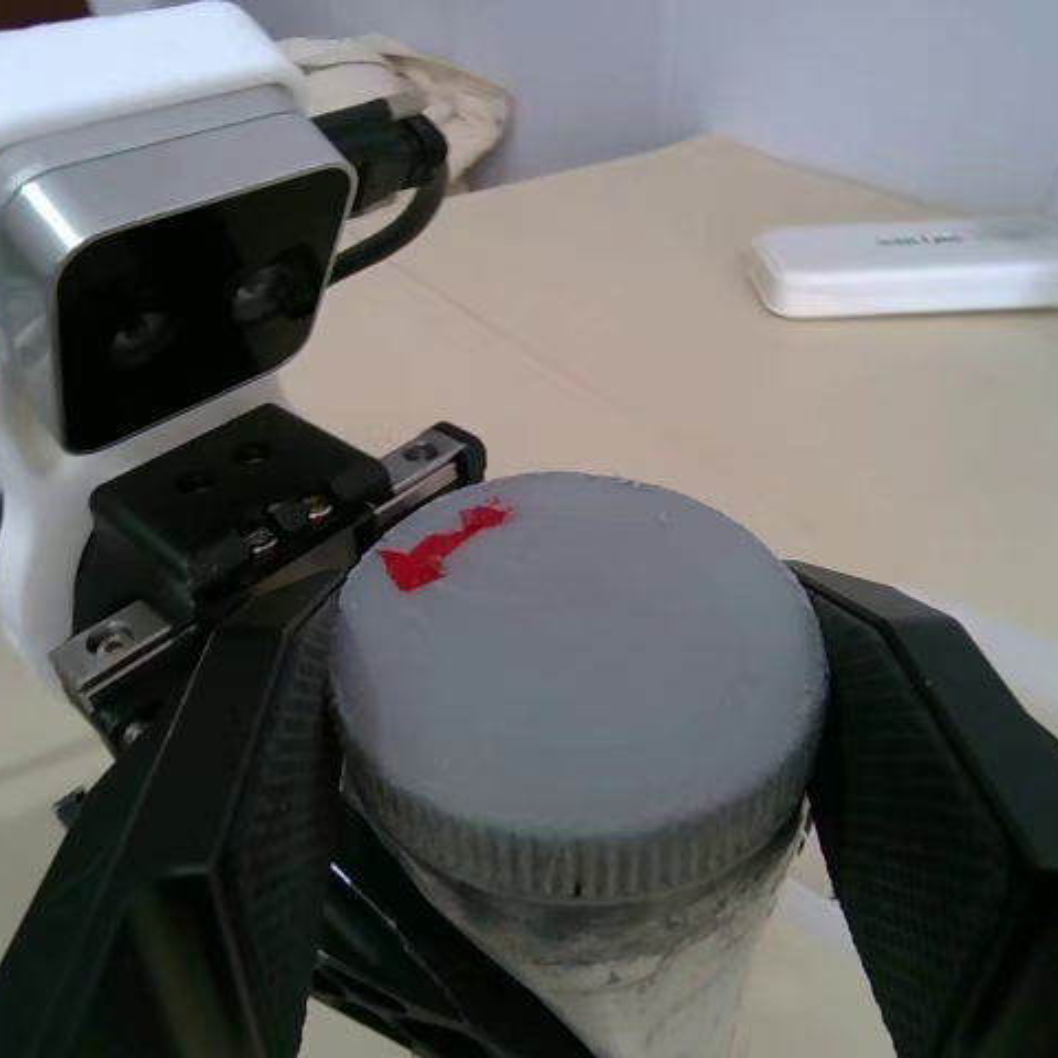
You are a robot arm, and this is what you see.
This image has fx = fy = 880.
Checking: how far is the lid from my camera right now, in centimeters?
8.3cm
Is the lid small enough across to fit a 10cm opening?
yes
